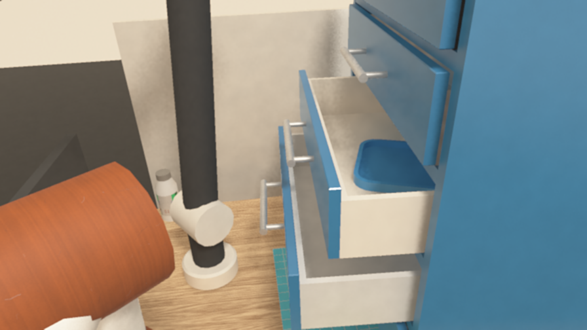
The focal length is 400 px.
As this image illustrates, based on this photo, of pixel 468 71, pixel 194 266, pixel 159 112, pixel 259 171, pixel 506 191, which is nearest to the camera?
pixel 468 71

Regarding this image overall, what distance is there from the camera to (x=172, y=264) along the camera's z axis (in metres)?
0.31

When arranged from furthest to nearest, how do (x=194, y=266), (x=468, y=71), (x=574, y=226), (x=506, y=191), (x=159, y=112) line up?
(x=159, y=112) > (x=194, y=266) > (x=574, y=226) > (x=506, y=191) > (x=468, y=71)

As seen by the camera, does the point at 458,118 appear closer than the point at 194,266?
Yes

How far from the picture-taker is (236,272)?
28.49 inches

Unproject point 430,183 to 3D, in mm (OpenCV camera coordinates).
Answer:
(183, 24, 538)

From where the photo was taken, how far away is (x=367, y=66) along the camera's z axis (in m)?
0.57

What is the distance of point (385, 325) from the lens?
0.56 meters

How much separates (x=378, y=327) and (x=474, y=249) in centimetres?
25.9

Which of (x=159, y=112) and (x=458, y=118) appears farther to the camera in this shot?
(x=159, y=112)

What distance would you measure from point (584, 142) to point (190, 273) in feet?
1.91

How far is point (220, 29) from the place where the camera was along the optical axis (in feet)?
2.83

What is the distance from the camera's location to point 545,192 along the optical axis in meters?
0.37

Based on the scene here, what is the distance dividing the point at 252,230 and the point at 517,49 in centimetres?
63.2

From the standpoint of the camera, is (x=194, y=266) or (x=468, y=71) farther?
(x=194, y=266)

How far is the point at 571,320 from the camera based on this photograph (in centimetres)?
46.2

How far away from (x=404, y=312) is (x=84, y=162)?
27.58 inches

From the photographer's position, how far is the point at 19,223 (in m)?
0.25

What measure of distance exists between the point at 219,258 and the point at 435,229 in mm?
425

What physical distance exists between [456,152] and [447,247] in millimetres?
105

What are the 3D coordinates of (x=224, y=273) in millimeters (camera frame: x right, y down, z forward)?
(-118, 186, 692)

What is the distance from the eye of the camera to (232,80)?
0.92m

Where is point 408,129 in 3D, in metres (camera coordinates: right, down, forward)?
(0.117, -0.036, 0.410)
